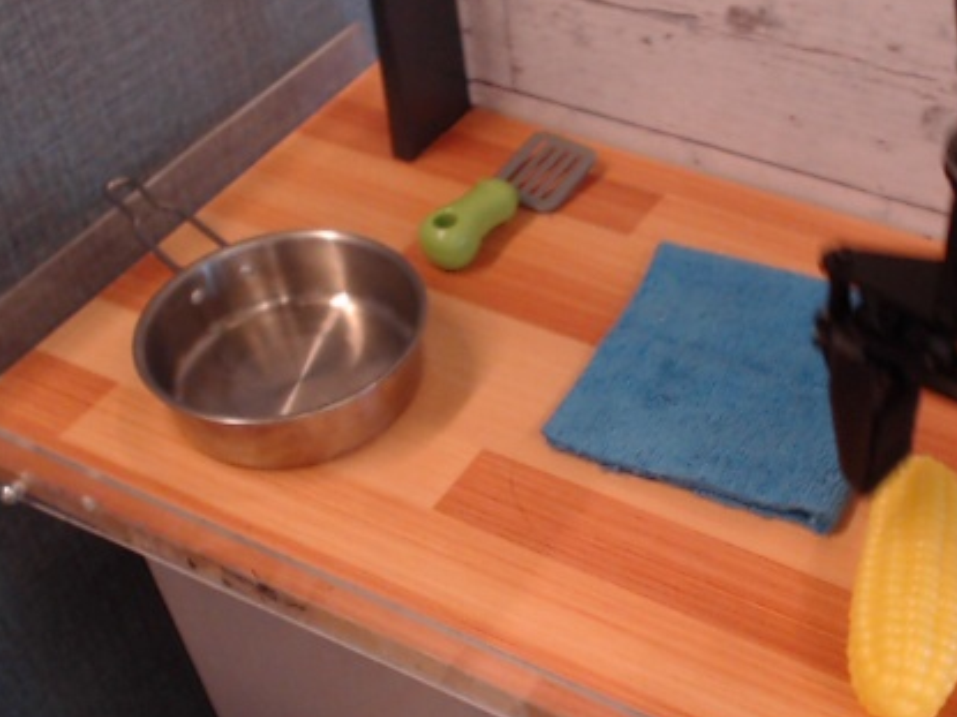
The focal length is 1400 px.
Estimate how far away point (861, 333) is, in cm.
36.6
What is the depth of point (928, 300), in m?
0.352
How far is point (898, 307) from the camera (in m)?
0.370
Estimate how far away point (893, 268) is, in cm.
36.3
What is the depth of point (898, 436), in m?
0.397
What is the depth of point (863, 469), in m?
0.387
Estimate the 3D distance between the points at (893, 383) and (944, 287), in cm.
4.5
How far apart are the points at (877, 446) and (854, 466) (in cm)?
0.9
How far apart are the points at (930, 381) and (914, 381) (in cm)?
0.5
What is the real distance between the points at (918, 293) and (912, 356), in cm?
1.9
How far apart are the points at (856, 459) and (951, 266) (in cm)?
7.2
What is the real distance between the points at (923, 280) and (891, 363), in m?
0.025
